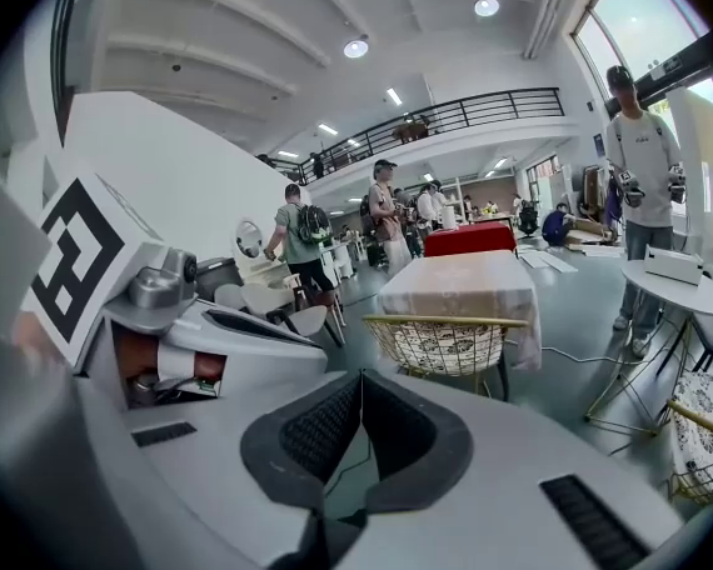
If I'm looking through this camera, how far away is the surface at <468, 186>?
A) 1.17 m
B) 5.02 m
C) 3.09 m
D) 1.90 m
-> B
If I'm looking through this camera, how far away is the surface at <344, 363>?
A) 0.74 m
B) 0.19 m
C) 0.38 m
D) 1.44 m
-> D
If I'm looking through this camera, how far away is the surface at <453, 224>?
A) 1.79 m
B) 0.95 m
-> A
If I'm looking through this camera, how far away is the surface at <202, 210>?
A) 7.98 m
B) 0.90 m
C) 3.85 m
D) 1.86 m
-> D
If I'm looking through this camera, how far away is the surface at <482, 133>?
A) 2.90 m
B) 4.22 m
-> A
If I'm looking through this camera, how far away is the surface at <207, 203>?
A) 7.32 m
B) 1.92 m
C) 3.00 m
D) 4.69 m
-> B
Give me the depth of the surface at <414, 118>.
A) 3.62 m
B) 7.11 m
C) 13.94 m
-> A
